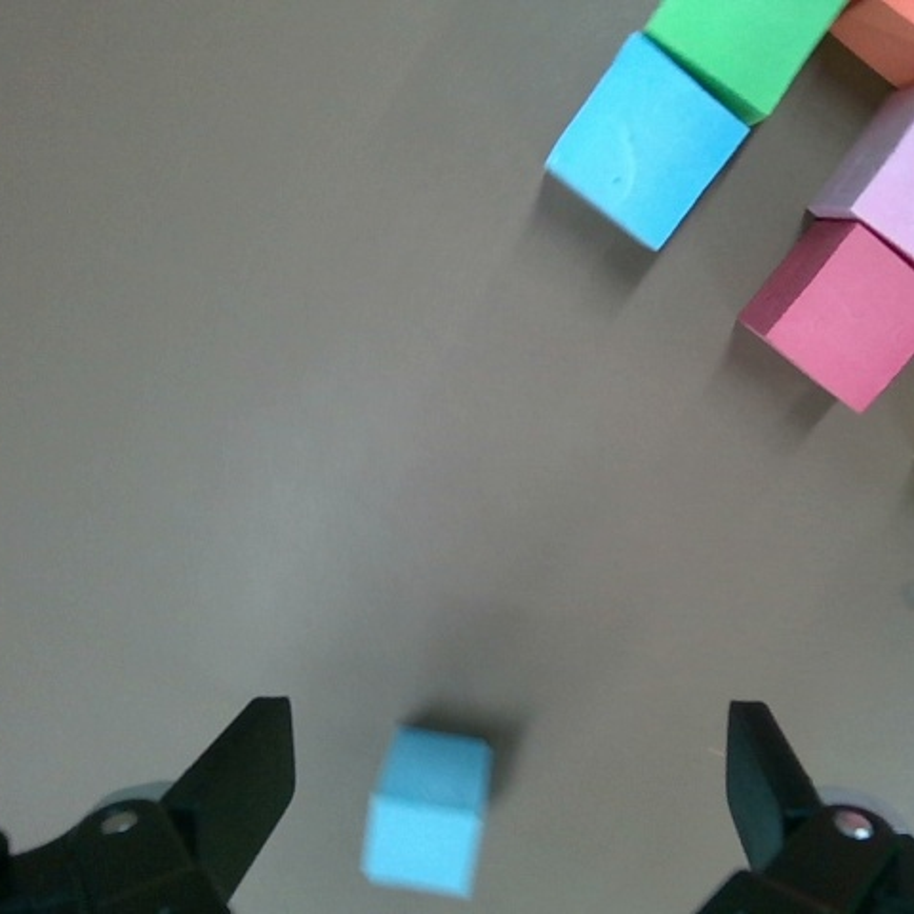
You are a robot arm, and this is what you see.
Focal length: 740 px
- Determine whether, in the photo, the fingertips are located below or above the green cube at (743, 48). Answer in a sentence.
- The fingertips appear below the green cube at (743, 48) in the photo.
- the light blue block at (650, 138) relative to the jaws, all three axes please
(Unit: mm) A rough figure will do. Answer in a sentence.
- Head 48 mm right, 181 mm up and 147 mm forward.
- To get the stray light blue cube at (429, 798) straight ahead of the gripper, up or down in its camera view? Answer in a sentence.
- Go down to aim at the stray light blue cube at (429, 798).
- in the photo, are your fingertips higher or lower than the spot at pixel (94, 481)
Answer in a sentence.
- The fingertips are lower in the photo.
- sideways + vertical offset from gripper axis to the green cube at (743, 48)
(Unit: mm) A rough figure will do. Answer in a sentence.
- That's 83 mm right and 213 mm up.
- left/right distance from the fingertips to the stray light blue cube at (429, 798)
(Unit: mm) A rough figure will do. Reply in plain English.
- 61 mm left to line up with the stray light blue cube at (429, 798).
